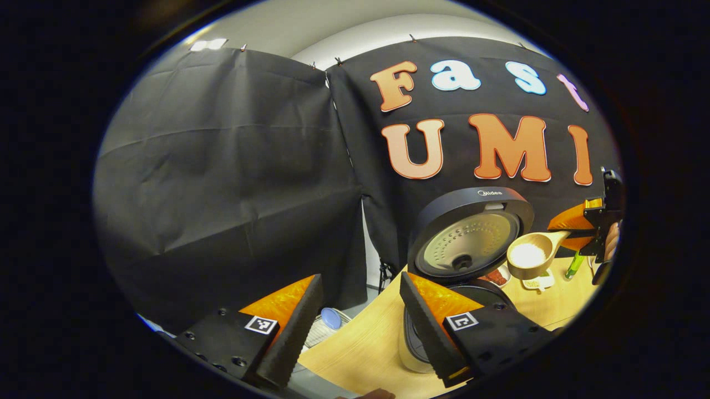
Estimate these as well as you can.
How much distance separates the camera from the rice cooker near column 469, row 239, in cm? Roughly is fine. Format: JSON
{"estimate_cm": 26}
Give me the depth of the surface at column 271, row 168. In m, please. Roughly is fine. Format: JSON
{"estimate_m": 0.61}
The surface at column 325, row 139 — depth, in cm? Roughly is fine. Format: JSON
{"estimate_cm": 90}
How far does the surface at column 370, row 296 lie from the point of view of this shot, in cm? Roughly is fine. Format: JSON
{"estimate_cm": 147}
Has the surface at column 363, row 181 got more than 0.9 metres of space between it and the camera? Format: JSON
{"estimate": true}
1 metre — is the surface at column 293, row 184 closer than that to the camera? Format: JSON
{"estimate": true}
